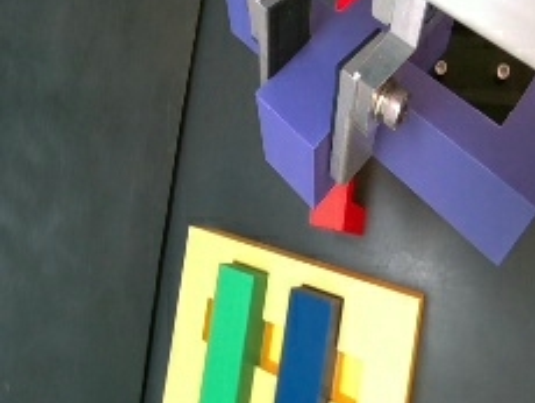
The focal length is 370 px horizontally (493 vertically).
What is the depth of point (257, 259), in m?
0.345
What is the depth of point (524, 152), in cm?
13.2
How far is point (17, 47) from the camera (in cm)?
38.2
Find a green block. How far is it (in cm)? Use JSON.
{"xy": [236, 320], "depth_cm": 31.7}
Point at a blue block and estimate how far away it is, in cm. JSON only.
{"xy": [303, 394], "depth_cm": 28.7}
